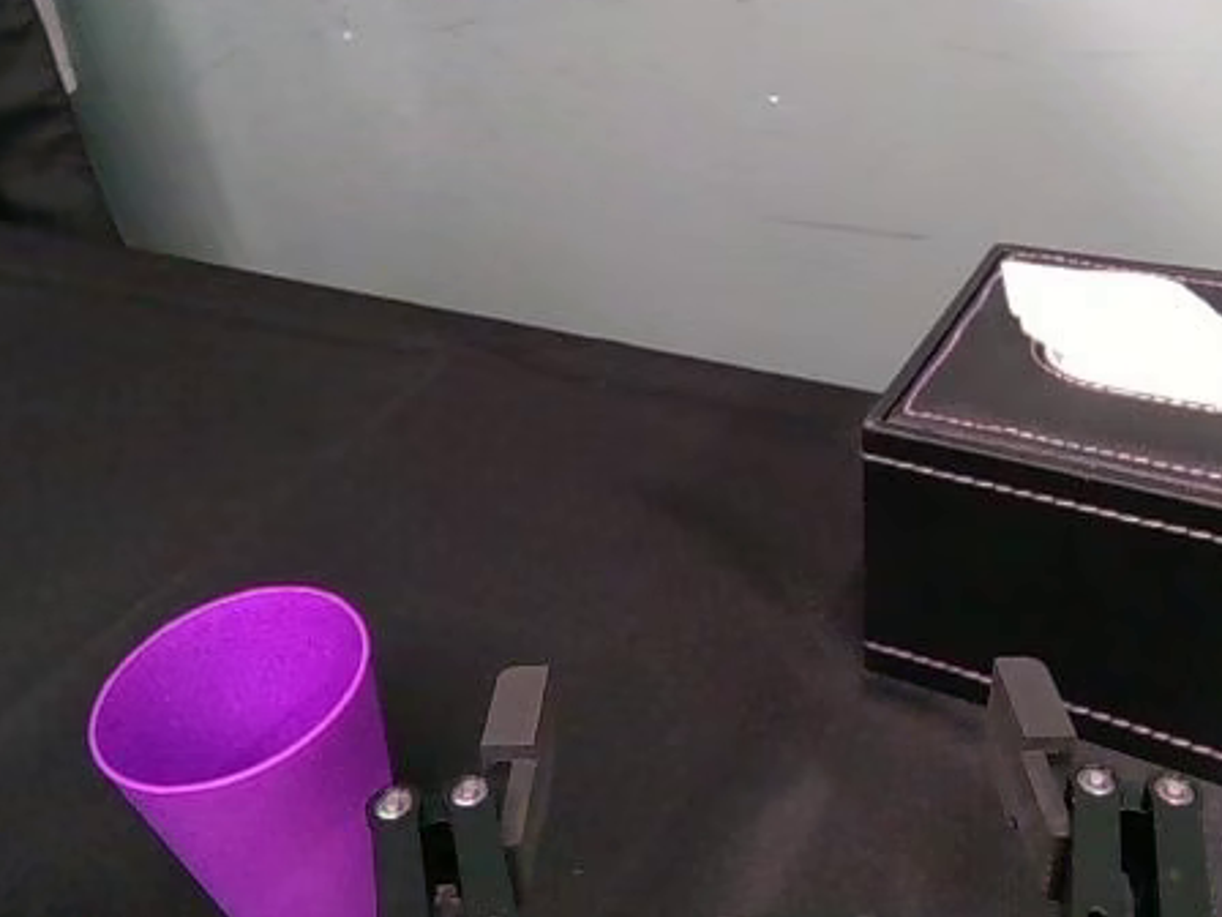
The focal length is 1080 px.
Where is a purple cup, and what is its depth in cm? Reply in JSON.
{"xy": [235, 727], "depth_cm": 29.1}
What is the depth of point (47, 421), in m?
0.528
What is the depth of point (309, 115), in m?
0.974
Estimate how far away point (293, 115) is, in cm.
98.5
